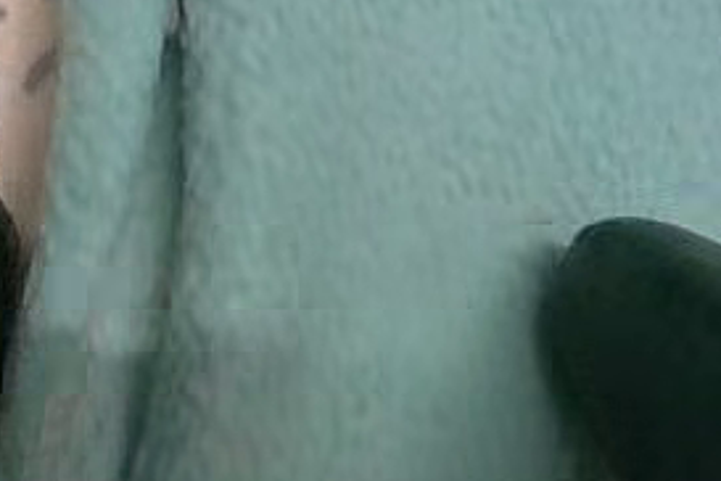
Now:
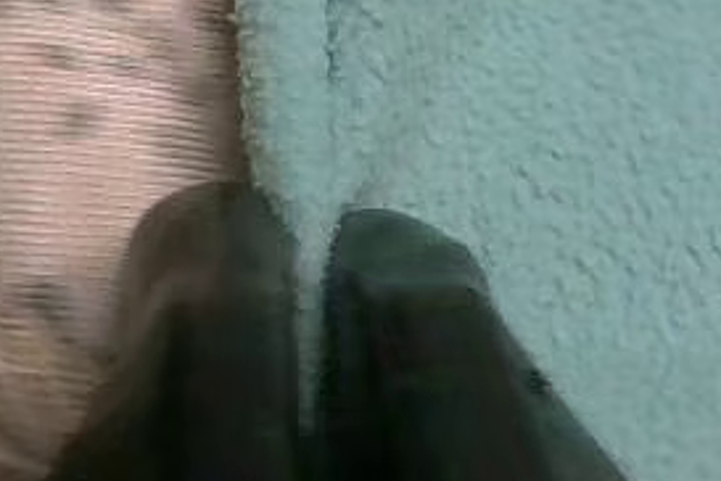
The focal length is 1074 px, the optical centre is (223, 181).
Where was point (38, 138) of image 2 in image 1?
moved
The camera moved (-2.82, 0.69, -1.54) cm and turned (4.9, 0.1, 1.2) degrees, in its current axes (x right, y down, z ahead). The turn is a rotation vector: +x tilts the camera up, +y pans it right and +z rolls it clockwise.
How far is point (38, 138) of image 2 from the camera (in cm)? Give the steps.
In image 1: it moved, so can't triangulate
Depth: about 9.4 cm
